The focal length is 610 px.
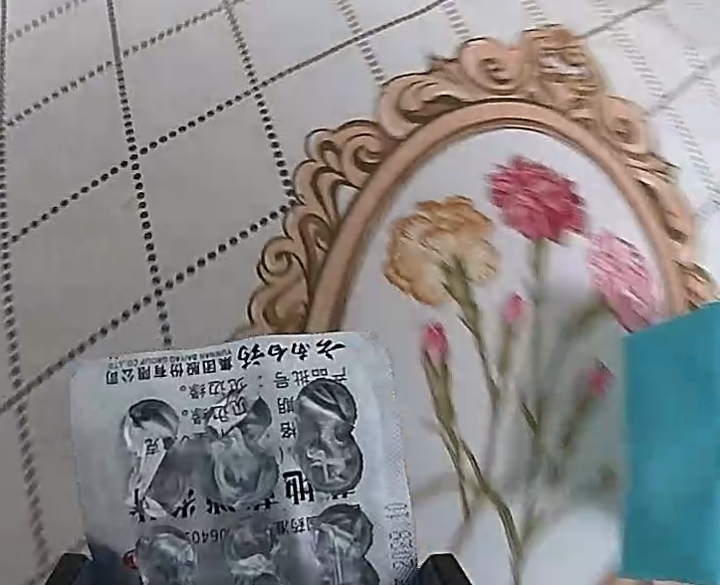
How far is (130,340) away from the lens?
25.0 centimetres

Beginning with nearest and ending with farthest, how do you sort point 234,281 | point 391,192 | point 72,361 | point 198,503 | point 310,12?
point 198,503 < point 72,361 < point 234,281 < point 391,192 < point 310,12

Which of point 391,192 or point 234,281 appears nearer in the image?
point 234,281

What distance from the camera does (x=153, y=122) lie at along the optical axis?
302 millimetres

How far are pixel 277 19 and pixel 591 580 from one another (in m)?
0.35

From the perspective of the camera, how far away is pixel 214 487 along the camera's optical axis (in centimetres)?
11.6

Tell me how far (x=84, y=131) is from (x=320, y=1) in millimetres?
175

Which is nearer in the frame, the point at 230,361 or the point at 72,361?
the point at 230,361

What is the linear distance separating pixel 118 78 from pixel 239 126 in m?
0.08

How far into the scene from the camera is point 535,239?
12.31 inches

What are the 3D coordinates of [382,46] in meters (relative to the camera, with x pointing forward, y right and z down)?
(0.356, 0.019, -0.152)

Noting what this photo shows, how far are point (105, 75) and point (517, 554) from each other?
32.6 cm

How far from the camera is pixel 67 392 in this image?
0.23 metres

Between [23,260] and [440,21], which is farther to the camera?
[440,21]

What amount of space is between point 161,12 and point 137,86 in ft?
0.23

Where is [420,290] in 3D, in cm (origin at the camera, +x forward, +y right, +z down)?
(28.6, 2.8, -0.2)

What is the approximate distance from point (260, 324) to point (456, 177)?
0.13 m

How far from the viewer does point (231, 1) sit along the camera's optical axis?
35.6 centimetres

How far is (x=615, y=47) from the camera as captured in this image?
1.347 feet

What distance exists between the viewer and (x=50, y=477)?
0.717ft

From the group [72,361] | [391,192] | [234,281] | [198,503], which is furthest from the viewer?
[391,192]

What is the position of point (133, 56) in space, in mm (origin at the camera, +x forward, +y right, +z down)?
(323, -124, -143)

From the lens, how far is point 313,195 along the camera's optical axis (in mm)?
298
